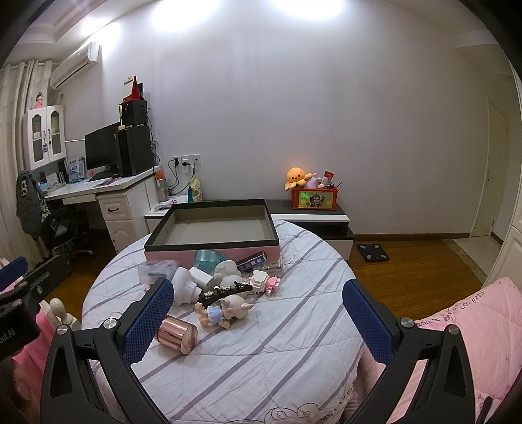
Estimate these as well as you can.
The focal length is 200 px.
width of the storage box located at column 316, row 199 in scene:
14.5 cm
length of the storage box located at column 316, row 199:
33.0 cm
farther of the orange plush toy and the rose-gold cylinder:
the orange plush toy
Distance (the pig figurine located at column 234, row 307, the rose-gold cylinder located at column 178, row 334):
9.2 cm
